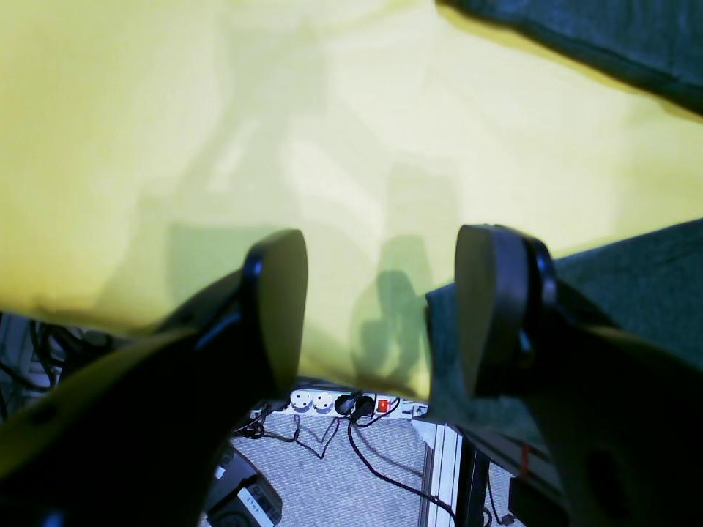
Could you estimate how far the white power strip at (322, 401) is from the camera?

78.5 cm.

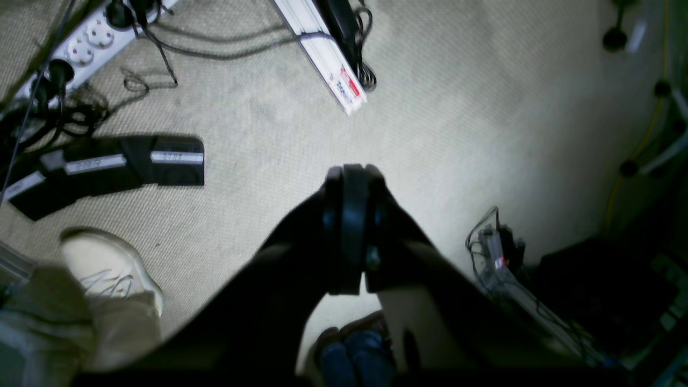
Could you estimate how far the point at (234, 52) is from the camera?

45.9 cm.

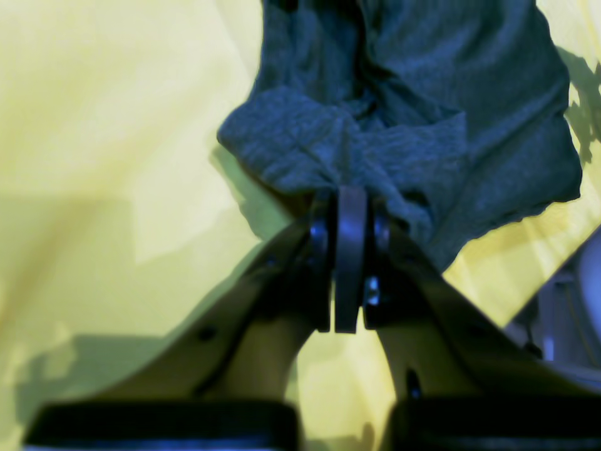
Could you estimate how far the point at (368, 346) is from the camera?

18.2 cm.

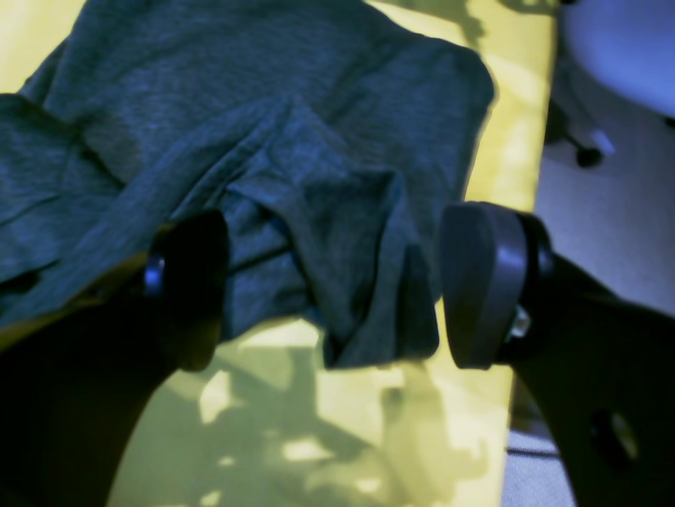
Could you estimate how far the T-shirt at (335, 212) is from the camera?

15.3 cm.

